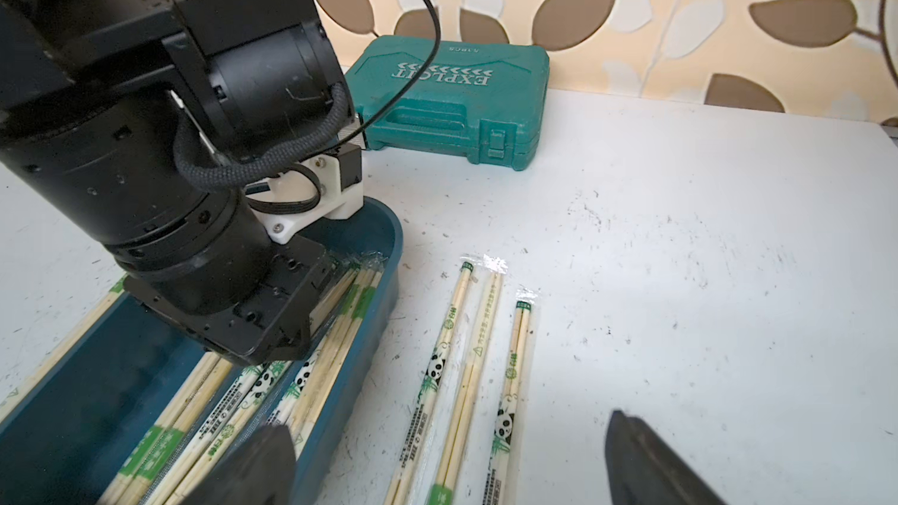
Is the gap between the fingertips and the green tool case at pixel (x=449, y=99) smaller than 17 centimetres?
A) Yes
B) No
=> B)
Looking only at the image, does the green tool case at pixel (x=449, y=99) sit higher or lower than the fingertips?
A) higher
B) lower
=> A)
